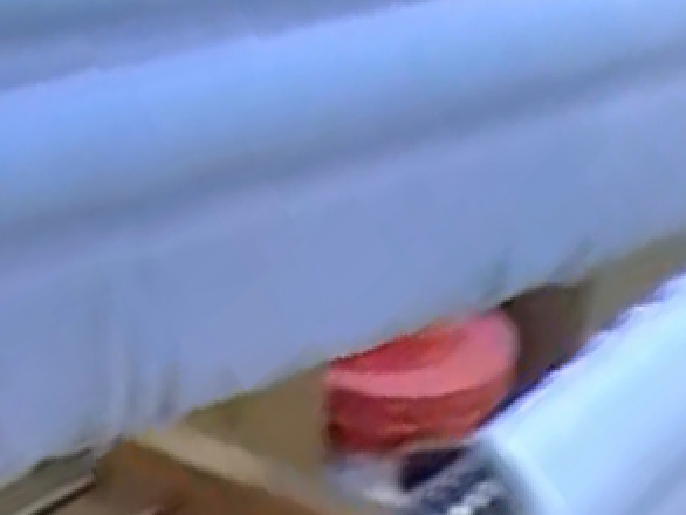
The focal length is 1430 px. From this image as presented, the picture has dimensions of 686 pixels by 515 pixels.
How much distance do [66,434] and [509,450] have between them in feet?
0.47

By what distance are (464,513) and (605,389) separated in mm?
24

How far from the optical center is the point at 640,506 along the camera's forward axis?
160mm

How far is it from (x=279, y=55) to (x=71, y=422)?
8.0 centimetres

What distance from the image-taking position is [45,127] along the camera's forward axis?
0.20m

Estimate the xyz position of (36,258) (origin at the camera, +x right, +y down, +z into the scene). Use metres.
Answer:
(-0.048, 0.000, 0.222)

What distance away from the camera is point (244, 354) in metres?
0.27

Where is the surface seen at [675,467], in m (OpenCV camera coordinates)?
(0.038, 0.024, 0.166)

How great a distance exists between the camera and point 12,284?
0.22m

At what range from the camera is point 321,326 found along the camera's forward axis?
279mm

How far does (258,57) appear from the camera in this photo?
23.3 cm

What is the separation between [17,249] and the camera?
21.8 cm

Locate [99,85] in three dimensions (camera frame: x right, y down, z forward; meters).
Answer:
(-0.036, -0.026, 0.212)

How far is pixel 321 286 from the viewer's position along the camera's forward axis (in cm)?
27.4

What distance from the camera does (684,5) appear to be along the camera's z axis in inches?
11.80
